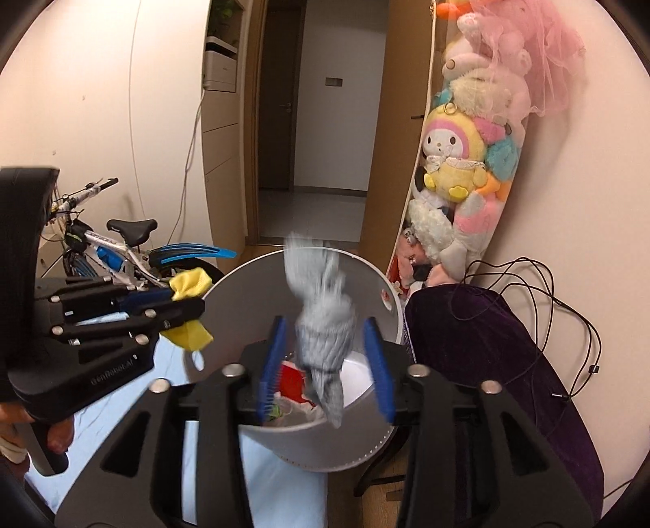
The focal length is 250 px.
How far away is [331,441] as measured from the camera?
17.7 centimetres

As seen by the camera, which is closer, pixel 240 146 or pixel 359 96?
pixel 240 146

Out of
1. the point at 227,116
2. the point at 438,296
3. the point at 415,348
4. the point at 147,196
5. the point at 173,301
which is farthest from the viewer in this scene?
the point at 227,116

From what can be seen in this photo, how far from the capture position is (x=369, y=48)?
185.0 centimetres

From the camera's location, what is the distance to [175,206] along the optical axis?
1.012m

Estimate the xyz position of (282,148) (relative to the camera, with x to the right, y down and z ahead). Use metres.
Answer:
(-0.450, -1.213, 2.493)

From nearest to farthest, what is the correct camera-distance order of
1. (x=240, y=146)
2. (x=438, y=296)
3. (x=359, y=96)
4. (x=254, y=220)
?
(x=438, y=296), (x=240, y=146), (x=254, y=220), (x=359, y=96)

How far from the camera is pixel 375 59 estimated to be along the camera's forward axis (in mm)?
1922

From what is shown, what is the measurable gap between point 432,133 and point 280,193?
7.939 feet

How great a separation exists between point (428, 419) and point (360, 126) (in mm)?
2755

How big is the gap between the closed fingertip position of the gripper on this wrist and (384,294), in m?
0.152

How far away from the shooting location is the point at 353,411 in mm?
156

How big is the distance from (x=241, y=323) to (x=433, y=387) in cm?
29.3

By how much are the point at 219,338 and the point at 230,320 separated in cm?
2.9

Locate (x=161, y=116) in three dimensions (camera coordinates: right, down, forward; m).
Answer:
(-0.698, -0.617, 0.768)

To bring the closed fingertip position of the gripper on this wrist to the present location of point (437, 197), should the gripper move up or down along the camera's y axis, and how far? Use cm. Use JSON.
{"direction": "up", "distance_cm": 18.1}

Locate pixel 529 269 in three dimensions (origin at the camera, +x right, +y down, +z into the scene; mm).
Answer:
(489, 20, 446)

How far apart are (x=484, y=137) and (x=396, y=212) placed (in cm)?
72.6

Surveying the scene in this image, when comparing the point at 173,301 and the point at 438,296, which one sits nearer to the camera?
the point at 173,301

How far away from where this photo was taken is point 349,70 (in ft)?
6.562

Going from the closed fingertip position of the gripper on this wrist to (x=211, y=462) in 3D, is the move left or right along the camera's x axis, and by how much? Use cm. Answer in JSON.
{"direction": "left", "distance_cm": 2.9}

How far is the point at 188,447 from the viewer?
308 mm

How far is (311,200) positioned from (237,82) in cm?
159.2

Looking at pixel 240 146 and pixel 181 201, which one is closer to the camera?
pixel 181 201

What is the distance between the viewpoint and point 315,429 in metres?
0.147

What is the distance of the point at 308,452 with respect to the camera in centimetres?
18.7

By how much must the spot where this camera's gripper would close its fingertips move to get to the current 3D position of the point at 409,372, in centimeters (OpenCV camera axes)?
(3.0, 0.4, -4.9)
